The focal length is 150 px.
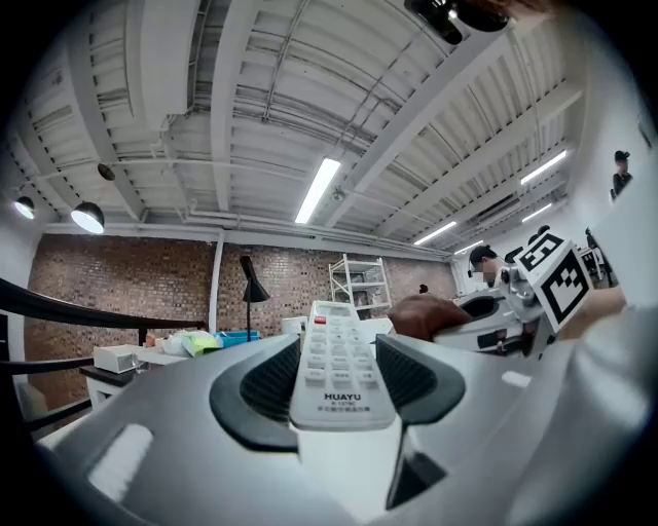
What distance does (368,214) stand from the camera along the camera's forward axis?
3345 millimetres

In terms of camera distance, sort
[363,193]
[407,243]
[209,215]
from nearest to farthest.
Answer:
[209,215], [363,193], [407,243]

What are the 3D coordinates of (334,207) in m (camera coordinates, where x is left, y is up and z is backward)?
(-0.040, 0.929, -2.664)

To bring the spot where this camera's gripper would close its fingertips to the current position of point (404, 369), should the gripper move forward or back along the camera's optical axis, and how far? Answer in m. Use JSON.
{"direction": "back", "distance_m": 0.043}

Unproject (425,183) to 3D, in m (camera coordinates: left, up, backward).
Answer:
(-1.739, 1.433, -2.505)

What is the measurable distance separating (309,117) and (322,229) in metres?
1.923

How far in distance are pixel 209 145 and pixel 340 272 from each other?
3178 millimetres

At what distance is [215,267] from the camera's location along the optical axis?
219.6cm

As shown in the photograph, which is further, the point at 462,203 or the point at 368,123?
the point at 462,203

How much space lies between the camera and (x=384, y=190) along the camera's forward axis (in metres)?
2.678

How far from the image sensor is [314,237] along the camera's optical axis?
11.235 ft

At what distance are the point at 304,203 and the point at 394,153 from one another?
4.300 ft

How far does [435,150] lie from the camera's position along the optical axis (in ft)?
6.022

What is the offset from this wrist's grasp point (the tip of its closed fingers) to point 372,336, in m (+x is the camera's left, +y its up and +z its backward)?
(-0.244, -0.430, -0.792)

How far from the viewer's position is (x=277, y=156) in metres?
1.822

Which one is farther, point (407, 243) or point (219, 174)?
point (407, 243)

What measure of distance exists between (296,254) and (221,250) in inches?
55.32

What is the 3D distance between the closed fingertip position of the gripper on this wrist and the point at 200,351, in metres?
0.630

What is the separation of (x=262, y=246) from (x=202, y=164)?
1.717 metres

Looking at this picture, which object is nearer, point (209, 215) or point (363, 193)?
point (209, 215)

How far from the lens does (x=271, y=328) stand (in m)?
2.380

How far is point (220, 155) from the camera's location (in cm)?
136.0

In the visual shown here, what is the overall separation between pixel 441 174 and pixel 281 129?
8.860 ft

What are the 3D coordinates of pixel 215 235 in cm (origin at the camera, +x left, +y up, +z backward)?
(214.2, 43.5, -244.7)

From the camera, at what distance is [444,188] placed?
7.847 ft

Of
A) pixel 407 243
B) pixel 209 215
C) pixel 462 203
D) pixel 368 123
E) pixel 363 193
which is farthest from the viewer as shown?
pixel 407 243

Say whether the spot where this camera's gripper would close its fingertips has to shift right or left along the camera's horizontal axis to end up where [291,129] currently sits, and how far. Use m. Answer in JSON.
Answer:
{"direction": "left", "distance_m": 0.493}
